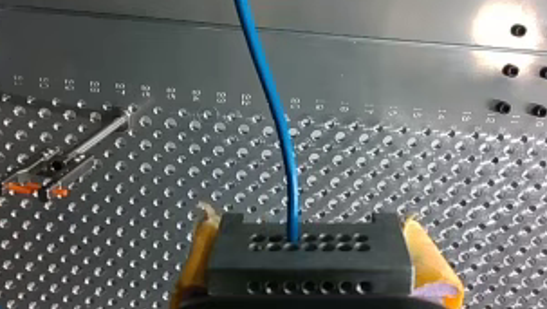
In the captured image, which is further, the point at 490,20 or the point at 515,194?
the point at 515,194

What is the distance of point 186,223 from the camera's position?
47.3cm

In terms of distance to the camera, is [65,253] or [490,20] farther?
[65,253]

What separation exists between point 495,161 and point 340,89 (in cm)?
14.5

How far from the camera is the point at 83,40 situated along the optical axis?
1.415 feet

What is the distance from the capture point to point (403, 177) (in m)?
0.45

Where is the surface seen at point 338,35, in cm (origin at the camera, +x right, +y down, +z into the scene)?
(5.1, -9.3, 42.3)

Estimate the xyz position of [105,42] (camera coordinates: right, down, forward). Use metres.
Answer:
(-0.130, -0.087, 0.431)

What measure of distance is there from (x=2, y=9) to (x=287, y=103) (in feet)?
0.75

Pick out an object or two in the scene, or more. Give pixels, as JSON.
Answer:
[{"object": "black connector", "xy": [309, 259]}]

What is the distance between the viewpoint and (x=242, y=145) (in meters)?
0.45

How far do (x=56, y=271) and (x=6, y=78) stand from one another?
0.564ft

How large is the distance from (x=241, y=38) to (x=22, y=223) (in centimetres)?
24.7

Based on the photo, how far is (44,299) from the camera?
1.646 ft

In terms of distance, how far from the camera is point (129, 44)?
43.0 centimetres

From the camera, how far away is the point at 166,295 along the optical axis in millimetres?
496

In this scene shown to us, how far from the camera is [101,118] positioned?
17.66 inches

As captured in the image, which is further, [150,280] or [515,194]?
[150,280]
